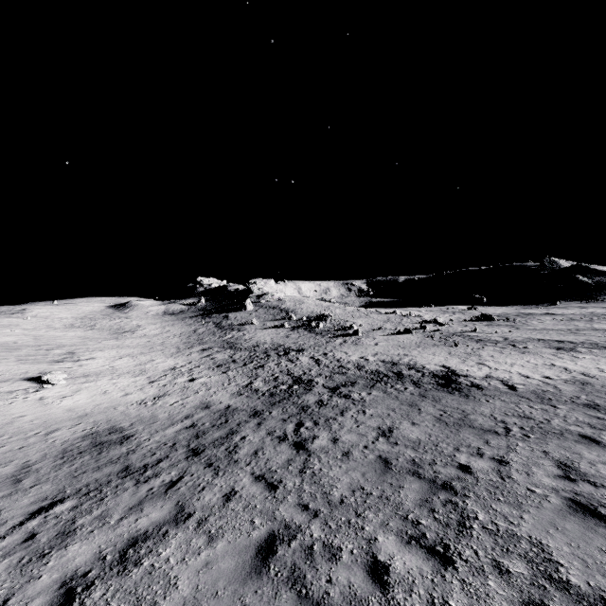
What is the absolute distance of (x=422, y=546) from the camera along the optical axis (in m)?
5.04

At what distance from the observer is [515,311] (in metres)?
72.8

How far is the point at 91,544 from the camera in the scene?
5.97m

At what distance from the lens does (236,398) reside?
18750mm

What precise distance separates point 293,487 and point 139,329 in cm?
6728

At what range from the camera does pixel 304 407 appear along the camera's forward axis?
597 inches

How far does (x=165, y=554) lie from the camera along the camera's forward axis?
17.9 feet

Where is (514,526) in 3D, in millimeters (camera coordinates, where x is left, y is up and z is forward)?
(-3689, -3903, 5281)

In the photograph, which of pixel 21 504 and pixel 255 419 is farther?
pixel 255 419

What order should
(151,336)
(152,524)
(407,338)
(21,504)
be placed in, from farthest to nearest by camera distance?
(151,336), (407,338), (21,504), (152,524)

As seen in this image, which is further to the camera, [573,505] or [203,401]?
[203,401]

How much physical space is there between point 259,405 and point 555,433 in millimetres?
12530

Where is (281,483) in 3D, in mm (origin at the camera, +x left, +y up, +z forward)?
(546, -4623, 7766)

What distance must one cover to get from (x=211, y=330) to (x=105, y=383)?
124 feet

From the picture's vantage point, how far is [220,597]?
4391mm

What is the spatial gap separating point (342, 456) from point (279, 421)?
16.0 ft

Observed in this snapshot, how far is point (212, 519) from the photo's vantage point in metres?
6.44

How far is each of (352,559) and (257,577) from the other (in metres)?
1.53

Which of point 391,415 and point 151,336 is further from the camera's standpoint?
point 151,336

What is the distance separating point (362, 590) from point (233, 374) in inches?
894

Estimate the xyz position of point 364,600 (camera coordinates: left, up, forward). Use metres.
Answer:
(-0.82, -4.02, 4.09)

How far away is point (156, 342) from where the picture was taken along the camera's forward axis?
51188mm

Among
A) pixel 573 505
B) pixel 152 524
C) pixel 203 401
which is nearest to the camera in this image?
pixel 573 505
